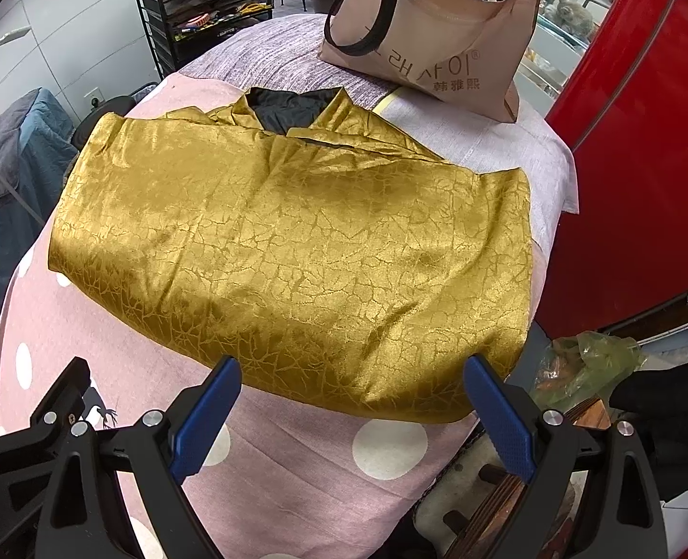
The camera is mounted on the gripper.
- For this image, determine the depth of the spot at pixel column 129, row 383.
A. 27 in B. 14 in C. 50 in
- B
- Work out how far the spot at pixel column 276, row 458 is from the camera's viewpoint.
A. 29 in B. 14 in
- B
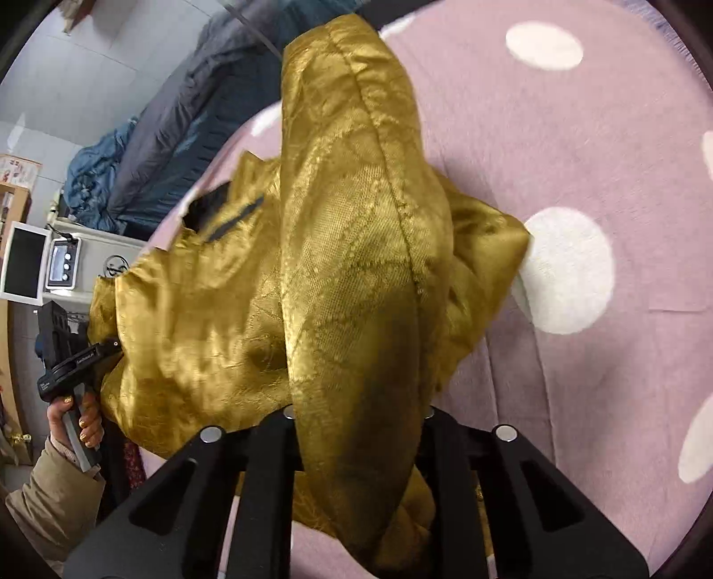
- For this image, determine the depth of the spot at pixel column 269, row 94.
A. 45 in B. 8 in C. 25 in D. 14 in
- C
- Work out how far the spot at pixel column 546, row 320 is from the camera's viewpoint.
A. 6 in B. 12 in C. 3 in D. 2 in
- A
